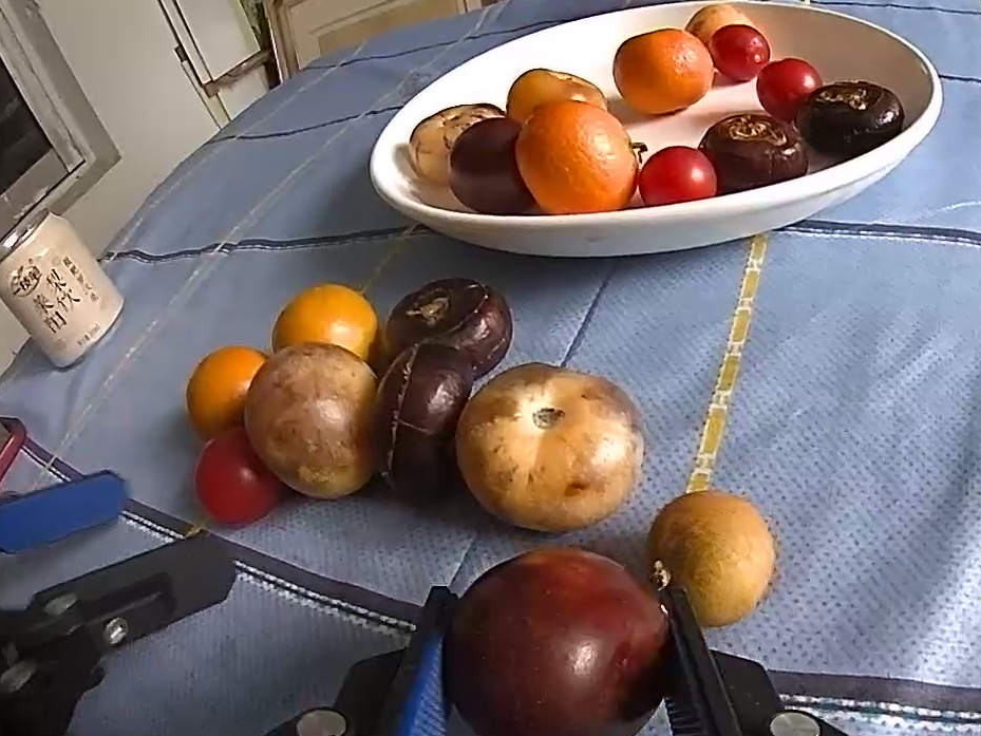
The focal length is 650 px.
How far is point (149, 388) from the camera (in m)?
0.269
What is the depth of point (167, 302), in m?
0.323
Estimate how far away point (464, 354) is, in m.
0.171
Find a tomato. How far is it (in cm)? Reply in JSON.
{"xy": [676, 176], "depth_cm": 20.0}
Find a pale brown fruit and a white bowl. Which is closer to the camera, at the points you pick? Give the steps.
Pale brown fruit: pixel (712, 543), depth ~ 12.6 cm
White bowl: pixel (834, 42), depth ~ 26.6 cm
Depths: 12.6 < 26.6
Answer: pale brown fruit
